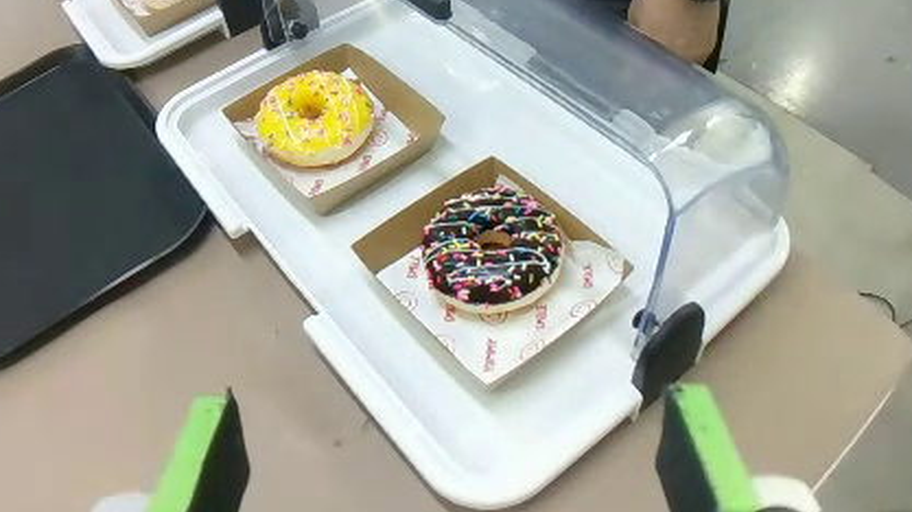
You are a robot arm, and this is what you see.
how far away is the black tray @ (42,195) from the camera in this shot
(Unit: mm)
643 millimetres
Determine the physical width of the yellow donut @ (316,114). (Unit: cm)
9.3 centimetres
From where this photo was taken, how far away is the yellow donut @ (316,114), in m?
0.635 metres
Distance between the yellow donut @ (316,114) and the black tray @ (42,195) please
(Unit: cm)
25.8 centimetres
